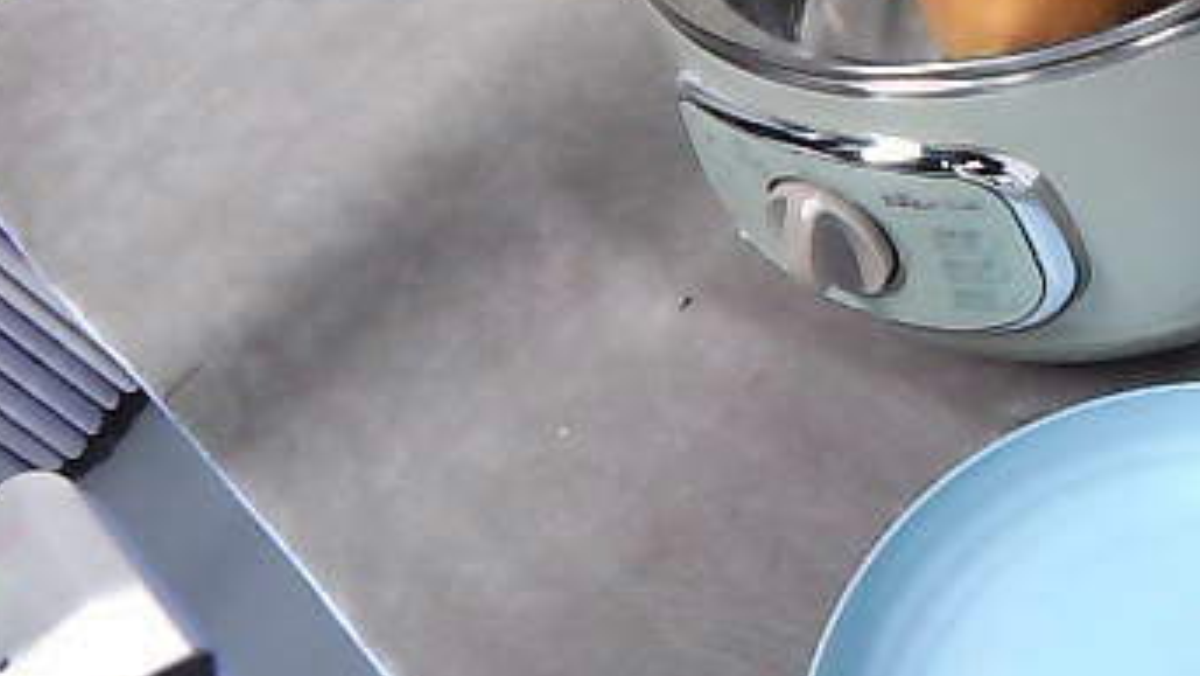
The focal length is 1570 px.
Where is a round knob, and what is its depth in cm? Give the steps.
Position in the image: (834, 246)
Edge pixels: (769, 213), (895, 276)
Apparent size = √((895 - 769)² + (276 - 213)²) = 141 px
True size ≈ 3.8 cm
Distance = focal length · true size / apparent size = 1570 · 3.8 / 141 = 42.3 cm
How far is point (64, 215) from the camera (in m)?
0.685
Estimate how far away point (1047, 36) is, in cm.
42.6
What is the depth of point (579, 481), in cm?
51.0
